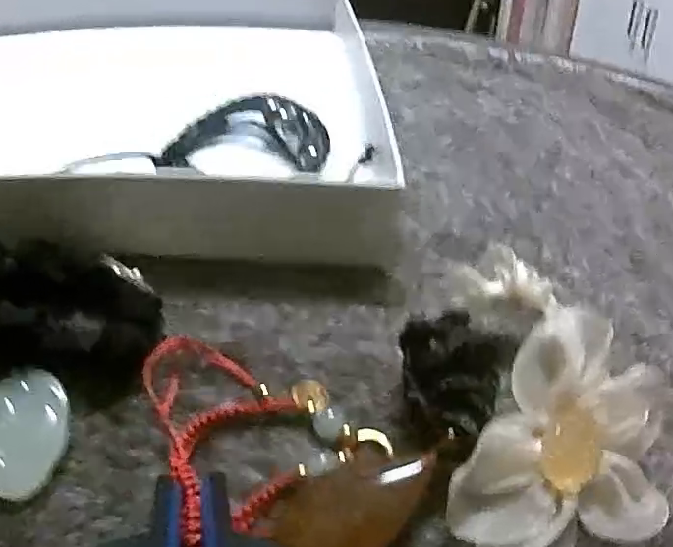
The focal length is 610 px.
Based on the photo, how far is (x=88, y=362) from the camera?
5.74 inches

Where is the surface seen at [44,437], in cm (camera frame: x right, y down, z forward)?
(-7.0, 4.0, 13.1)

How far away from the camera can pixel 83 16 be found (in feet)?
1.159

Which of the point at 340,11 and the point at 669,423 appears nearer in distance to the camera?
the point at 669,423

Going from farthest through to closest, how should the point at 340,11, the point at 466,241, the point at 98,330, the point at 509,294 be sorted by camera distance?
the point at 340,11 > the point at 466,241 > the point at 509,294 > the point at 98,330

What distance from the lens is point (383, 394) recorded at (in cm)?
16.4

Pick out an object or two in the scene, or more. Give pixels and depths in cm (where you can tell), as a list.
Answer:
- black scrunchie [38, 308]: 15.1 cm
- pale jade pendant [9, 431]: 13.0 cm
- amber pendant necklace [348, 515]
- cream fabric flower [553, 446]: 13.4 cm

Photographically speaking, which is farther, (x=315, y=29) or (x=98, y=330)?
(x=315, y=29)

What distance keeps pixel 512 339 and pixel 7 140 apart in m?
0.230

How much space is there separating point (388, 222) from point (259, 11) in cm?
23.9

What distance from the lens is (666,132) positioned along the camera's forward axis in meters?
0.339

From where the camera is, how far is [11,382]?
0.450 ft

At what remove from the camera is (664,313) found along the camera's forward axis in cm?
20.9

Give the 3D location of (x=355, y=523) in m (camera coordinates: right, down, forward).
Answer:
(0.006, 0.052, 0.121)

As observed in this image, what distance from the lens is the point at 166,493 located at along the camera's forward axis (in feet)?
0.352

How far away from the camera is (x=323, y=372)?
16.7 cm

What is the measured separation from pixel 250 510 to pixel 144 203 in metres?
0.098

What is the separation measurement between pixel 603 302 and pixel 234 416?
0.459ft
